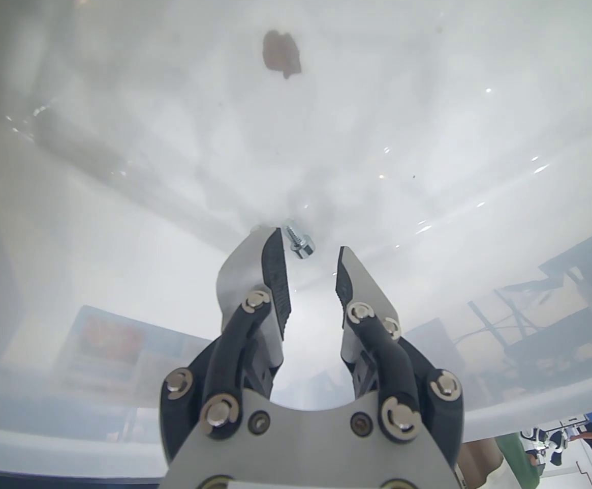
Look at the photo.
From this vantage point, how far off is the point at [234, 333], in centimeters?
Answer:
8.4
Is the point at [355, 327] located more distant from the camera compared to the point at [288, 425]? Answer yes or no.
Answer:
Yes
Could you estimate how far the point at [271, 240] is from the camera, in centimeters?
Answer:
12.1
camera to the point at [228, 293] distance pls
In centimeters, please.
Answer:
10.3
